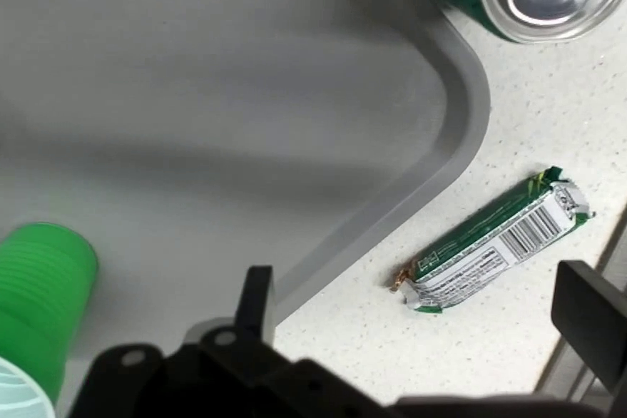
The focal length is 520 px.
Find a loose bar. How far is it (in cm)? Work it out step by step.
Location: (493, 242)
Endpoints: (403, 297), (577, 186)
Size in the image = √((577 - 403)² + (297 - 186)²) = 206 px
Real size ≈ 13.3 cm
Depth = focal length · real size / size in the image = 520 · 13.3 / 206 = 33.6 cm
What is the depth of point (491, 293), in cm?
37.8
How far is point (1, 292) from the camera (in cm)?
26.3
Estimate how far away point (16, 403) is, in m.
0.29
